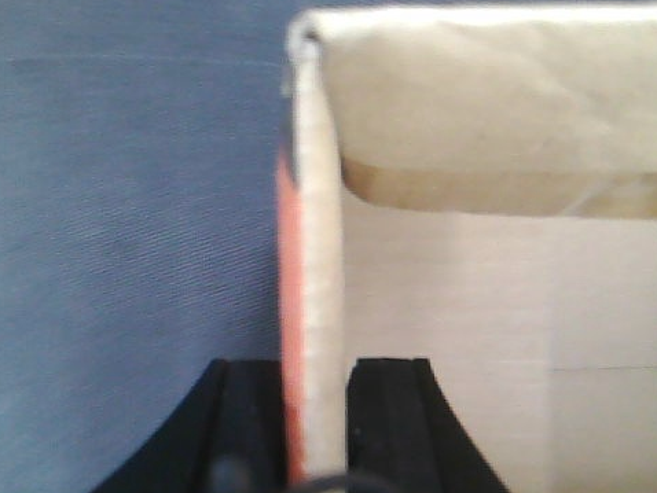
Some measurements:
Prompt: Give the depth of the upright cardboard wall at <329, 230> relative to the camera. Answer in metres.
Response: about 0.094 m

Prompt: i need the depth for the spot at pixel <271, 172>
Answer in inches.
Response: about 10.3 in

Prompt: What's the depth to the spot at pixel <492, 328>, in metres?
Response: about 0.274 m

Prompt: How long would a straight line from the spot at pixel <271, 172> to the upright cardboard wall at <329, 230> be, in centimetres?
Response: about 17.0 cm

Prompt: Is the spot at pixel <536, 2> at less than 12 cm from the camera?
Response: no

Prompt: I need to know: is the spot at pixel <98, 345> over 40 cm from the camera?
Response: no

